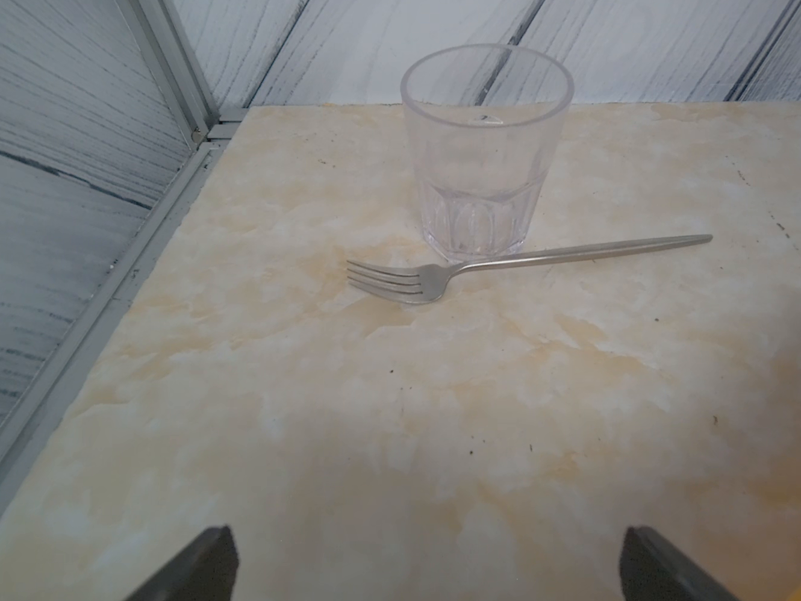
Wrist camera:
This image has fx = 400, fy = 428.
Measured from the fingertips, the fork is 14.9 centimeters away.
